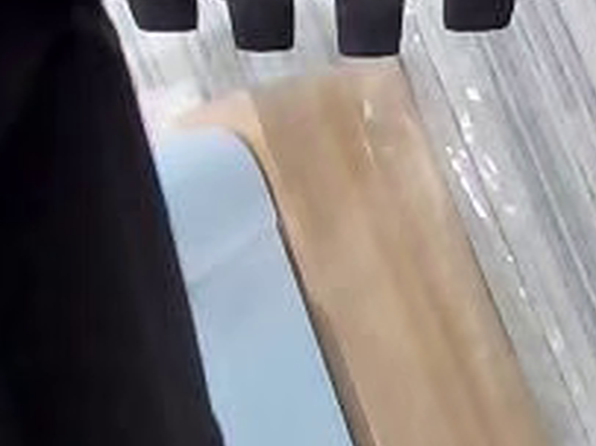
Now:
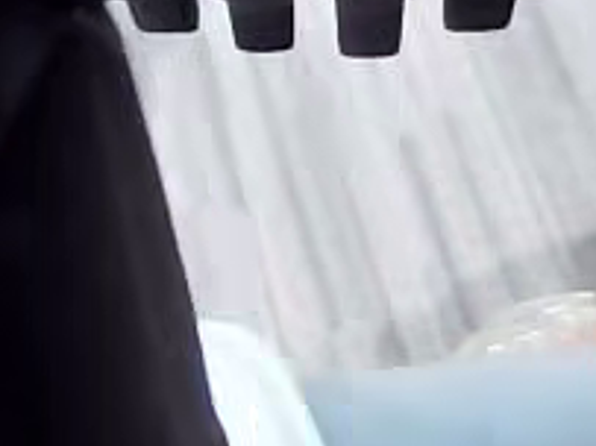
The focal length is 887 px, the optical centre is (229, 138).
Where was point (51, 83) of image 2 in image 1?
on the gripper
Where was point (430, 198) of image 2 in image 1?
hidden
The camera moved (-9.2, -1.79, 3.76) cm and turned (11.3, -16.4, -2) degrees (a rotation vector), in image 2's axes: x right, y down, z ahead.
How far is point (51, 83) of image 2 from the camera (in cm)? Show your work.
Match in image 1: it moves with the camera, so can't triangulate
Estimated depth: about 6.2 cm
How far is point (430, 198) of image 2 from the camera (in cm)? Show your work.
Match in image 1: hidden, so can't triangulate
Estimated depth: about 88.8 cm
